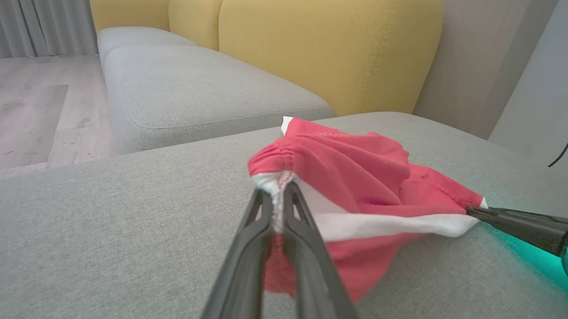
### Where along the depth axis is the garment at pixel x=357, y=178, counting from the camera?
149 mm.

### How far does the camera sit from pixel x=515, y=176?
375 mm.

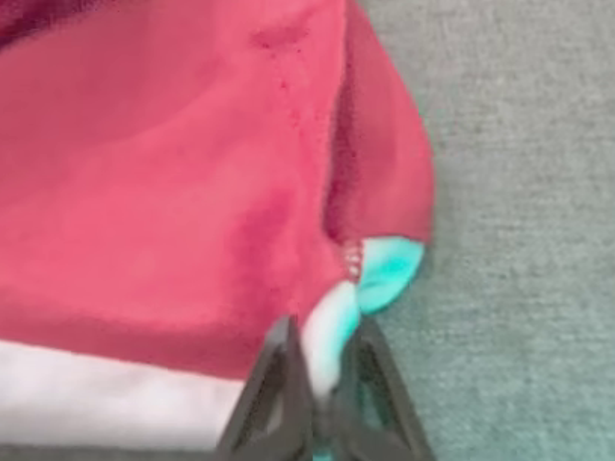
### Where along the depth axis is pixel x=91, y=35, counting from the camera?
150 mm.

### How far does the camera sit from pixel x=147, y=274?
113 mm.

